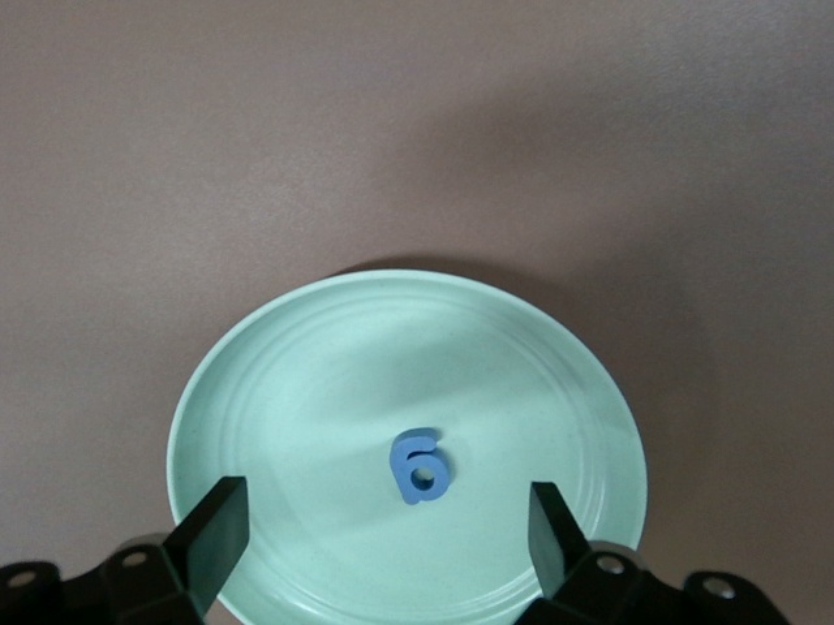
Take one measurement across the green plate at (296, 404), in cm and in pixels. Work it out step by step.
Physical span ≈ 18.9 cm
Opposite edges: (168, 447), (640, 447)
Span in the image = 640 − 168 = 472 px
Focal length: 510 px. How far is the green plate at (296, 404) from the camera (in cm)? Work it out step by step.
Depth = focal length × physical span / span in the image = 510 × 18.9 / 472 = 20.4 cm
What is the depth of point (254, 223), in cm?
20.8
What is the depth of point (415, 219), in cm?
20.4
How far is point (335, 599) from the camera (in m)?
0.249
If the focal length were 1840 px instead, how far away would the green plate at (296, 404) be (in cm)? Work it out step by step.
Depth = focal length × physical span / span in the image = 1840 × 18.9 / 472 = 73.7 cm
